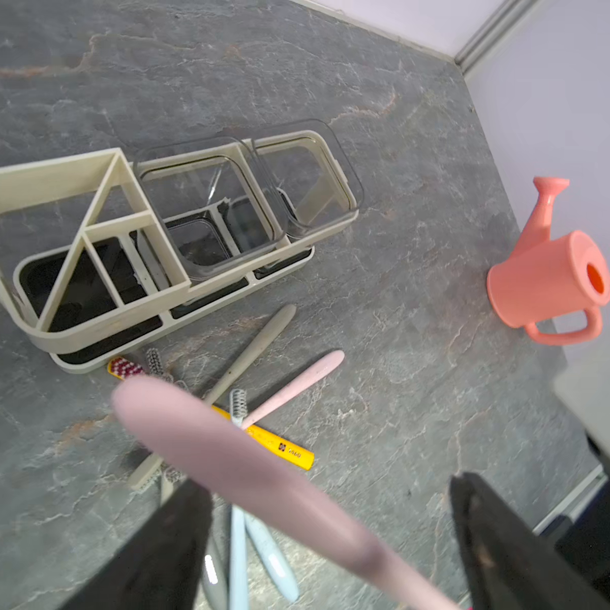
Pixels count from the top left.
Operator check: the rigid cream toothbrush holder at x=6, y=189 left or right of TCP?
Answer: Confirmed: left.
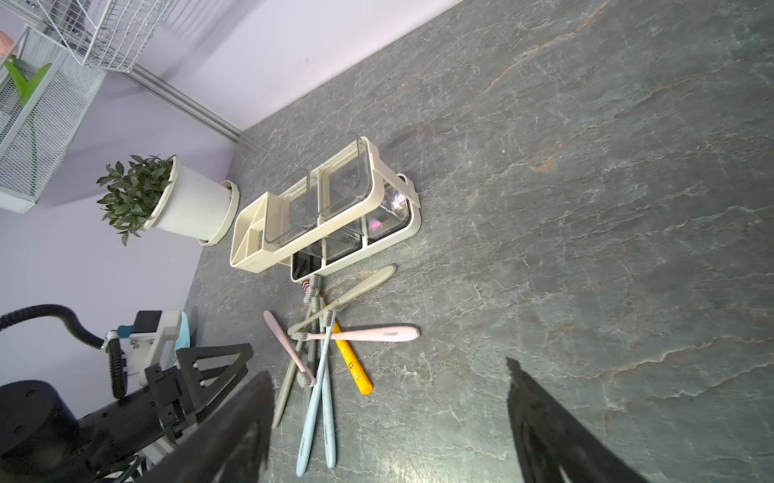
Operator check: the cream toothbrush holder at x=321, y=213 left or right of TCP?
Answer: Confirmed: left.
